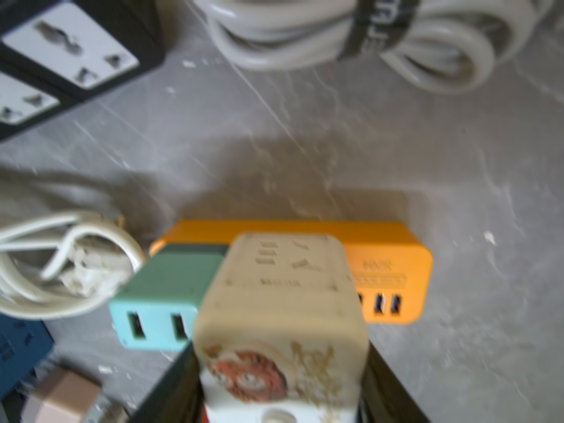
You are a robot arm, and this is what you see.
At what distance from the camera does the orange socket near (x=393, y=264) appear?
about 0.127 m

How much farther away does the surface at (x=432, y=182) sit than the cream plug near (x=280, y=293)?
about 0.075 m

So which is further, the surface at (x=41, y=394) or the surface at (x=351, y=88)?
the surface at (x=41, y=394)

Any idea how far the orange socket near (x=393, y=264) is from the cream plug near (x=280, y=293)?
about 0.078 m

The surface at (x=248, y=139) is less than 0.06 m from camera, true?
no

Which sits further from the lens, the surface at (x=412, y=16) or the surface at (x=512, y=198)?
the surface at (x=512, y=198)

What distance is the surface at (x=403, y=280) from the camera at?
about 0.128 m

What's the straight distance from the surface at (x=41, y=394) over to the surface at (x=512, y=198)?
about 0.377 m

